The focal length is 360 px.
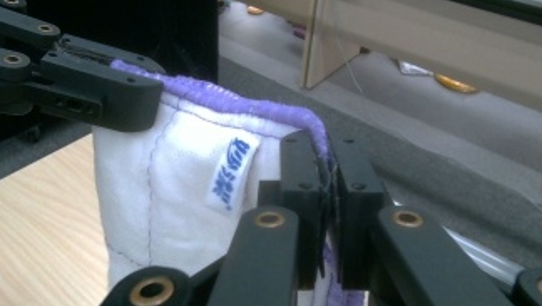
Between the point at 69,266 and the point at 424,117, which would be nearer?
the point at 69,266

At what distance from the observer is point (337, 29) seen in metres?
1.595

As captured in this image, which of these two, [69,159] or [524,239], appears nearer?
[69,159]

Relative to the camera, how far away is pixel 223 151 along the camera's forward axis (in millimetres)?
128

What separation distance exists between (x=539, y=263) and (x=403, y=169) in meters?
0.537

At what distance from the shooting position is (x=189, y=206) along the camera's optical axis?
5.86 inches

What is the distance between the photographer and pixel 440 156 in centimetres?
153.8

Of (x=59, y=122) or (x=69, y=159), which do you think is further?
(x=59, y=122)

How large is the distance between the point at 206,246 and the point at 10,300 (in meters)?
0.378

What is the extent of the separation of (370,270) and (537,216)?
1.596 metres

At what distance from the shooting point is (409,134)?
1.632 m

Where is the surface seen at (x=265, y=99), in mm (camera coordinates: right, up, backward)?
(-27, 264, -1775)

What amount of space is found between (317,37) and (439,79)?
0.781 meters

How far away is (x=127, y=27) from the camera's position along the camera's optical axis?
4.551 feet

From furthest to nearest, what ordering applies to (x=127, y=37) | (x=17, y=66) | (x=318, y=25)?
(x=318, y=25) → (x=127, y=37) → (x=17, y=66)

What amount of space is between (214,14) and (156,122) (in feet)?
4.218

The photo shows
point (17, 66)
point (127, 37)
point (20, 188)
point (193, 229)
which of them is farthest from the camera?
point (127, 37)

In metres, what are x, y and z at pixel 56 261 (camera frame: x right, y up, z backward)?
(-0.253, -0.128, -0.440)

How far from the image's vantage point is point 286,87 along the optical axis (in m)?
1.857

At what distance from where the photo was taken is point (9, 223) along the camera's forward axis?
47.6cm

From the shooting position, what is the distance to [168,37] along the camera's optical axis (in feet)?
4.931

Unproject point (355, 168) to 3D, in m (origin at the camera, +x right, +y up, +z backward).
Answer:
(0.020, -0.003, -0.085)

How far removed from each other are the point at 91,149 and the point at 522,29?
132.7cm
